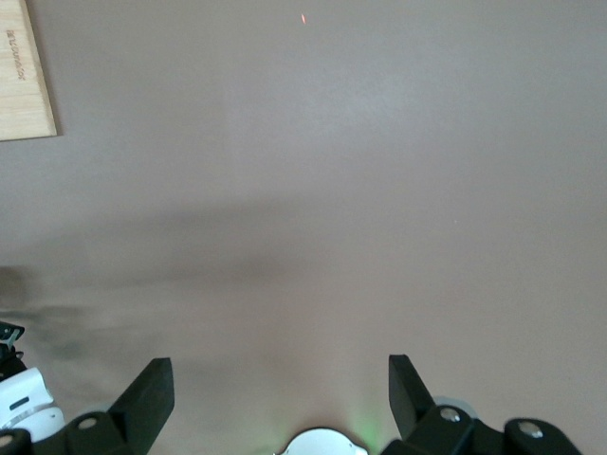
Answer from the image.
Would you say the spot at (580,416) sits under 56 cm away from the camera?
No
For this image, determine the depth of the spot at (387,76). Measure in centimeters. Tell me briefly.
The spot at (387,76) has a depth from the camera of 58 cm.
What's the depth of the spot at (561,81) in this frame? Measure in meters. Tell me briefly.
From the viewpoint of this photo, the spot at (561,81) is 0.58 m away.
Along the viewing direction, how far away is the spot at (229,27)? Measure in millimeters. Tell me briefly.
The range from the camera to the spot at (229,27) is 564 mm.
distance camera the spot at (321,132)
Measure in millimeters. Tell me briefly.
In this image, the depth of the spot at (321,132) is roughly 599 mm.
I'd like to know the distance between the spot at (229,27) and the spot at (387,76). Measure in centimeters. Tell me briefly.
distance from the spot at (229,27) to the spot at (387,76) is roughly 26 cm
